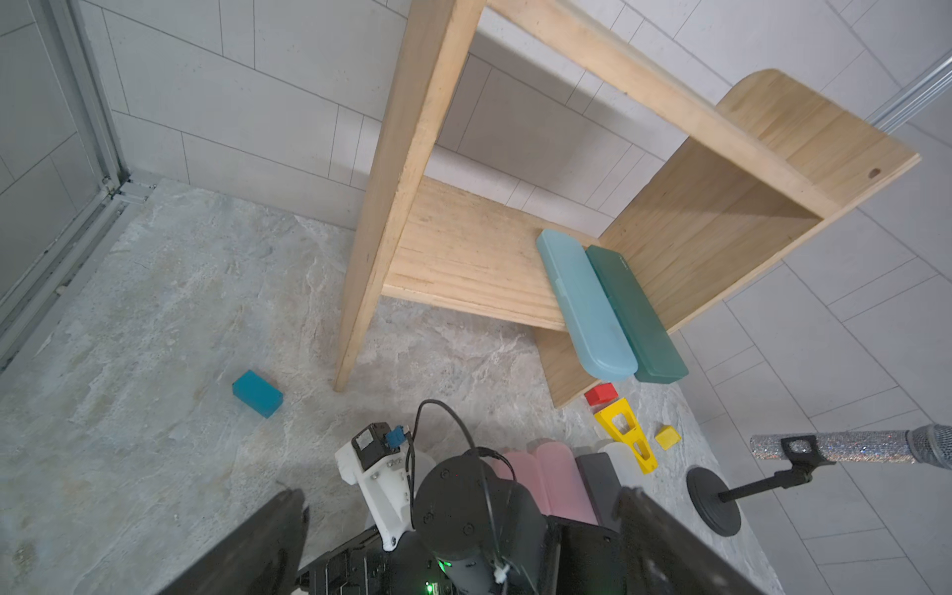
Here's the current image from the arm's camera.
Q1. Need depth of the small blue block at (263, 397) from the camera. Tell me briefly.
A1. Roughly 38.2 centimetres from the viewpoint.

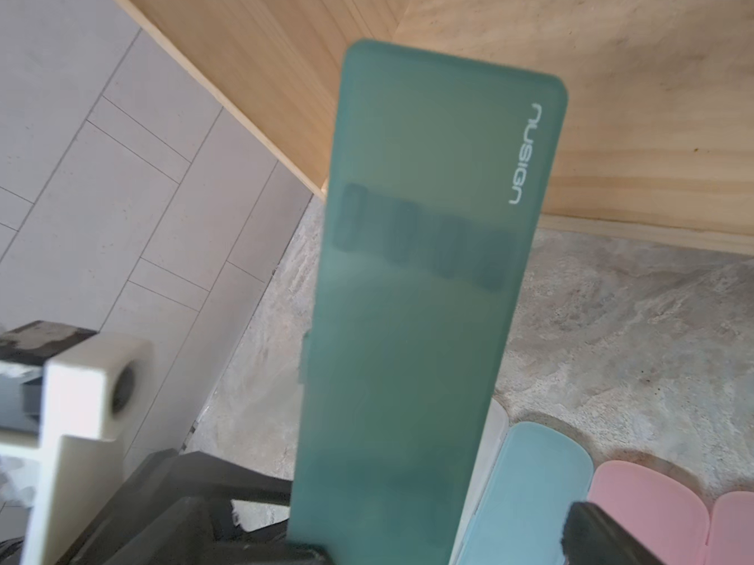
Q2. Need depth of the light teal case at (447, 132) from the camera. Tell me briefly.
A2. Roughly 11.9 centimetres from the viewpoint.

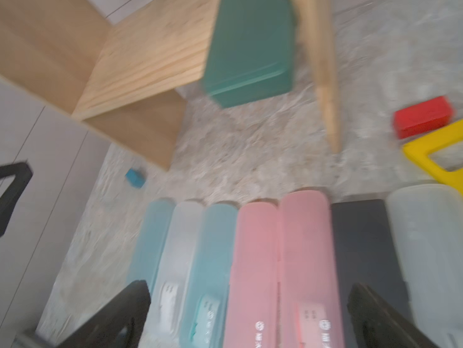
Q3. Need depth of the pink pencil case at (312, 323) from the camera. Tell me briefly.
A3. Roughly 26.3 centimetres from the viewpoint.

